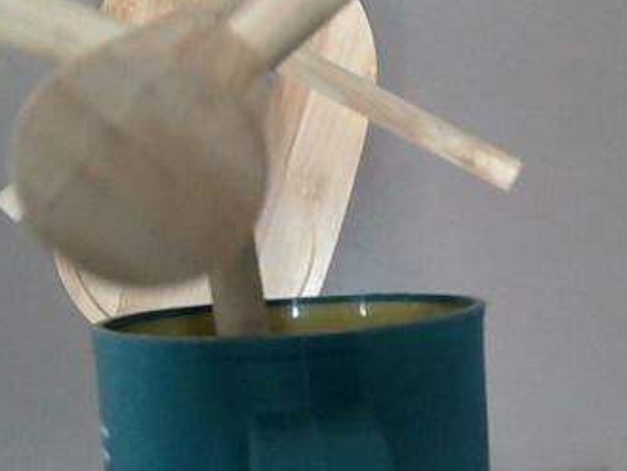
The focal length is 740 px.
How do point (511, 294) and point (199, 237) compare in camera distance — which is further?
point (511, 294)

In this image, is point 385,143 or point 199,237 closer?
point 199,237

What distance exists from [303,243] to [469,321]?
0.248 meters

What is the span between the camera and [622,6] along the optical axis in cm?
35.0

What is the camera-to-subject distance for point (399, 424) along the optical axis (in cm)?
11.6

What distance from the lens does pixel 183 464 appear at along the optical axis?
0.376 ft

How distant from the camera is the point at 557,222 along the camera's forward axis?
387mm

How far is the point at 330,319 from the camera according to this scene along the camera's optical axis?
0.163 meters

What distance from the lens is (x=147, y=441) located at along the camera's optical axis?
11.9 cm

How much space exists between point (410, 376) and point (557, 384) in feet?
1.108

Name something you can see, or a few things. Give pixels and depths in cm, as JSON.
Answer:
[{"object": "cup", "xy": [296, 450], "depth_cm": 10.3}]

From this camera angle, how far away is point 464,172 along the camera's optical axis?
1.233 feet

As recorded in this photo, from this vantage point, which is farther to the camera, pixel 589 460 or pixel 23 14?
pixel 589 460

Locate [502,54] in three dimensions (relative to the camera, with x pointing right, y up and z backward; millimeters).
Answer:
(91, 87, -356)

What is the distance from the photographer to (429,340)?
0.119 metres

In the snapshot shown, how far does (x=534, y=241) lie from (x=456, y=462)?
28.5 cm

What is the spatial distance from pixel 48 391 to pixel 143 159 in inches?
14.81

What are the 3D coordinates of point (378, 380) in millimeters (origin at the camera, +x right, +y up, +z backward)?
(10, -23, -114)
